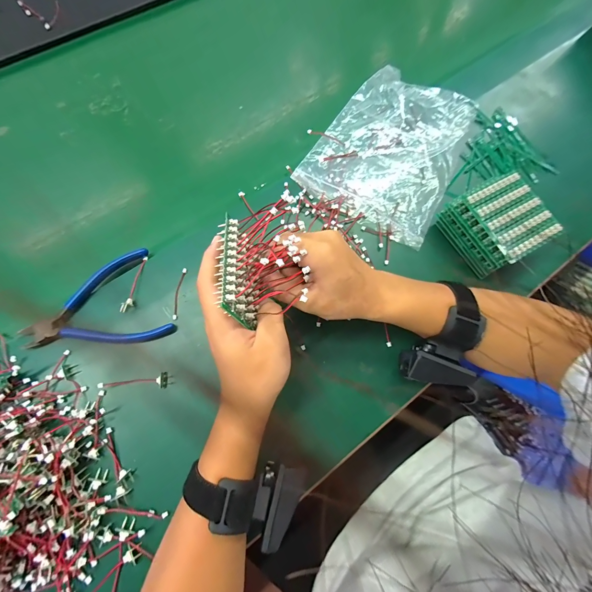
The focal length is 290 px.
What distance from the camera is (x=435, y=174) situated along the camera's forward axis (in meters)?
0.38

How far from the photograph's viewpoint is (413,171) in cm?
38.1

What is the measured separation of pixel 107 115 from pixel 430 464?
0.67 m

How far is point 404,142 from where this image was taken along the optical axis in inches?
15.20

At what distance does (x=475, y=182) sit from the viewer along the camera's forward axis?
0.39 metres

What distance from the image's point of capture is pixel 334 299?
250 millimetres

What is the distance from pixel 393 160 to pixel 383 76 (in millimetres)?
139

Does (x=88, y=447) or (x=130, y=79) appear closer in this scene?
(x=88, y=447)

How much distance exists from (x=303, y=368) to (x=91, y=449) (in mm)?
211

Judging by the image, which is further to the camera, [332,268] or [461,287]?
[461,287]

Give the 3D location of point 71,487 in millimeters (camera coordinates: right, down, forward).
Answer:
(-196, 167, 253)

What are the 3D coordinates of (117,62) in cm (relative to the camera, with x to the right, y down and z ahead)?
(-26.9, -35.1, 43.6)

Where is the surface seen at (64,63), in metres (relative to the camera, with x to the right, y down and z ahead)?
(-0.343, -0.345, 0.431)

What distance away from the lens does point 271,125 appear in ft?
1.31

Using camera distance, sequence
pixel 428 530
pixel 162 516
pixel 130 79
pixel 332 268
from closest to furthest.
pixel 332 268
pixel 162 516
pixel 428 530
pixel 130 79

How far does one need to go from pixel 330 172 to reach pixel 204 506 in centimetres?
36.4

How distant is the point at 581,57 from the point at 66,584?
3.112 ft

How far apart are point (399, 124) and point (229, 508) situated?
47.0 centimetres

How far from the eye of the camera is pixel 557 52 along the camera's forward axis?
0.47m

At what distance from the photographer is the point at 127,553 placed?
25.0cm

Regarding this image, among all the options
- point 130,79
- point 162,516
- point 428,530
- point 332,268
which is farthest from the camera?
point 130,79

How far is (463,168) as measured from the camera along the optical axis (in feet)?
1.27

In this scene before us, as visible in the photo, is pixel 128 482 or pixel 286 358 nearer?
pixel 286 358
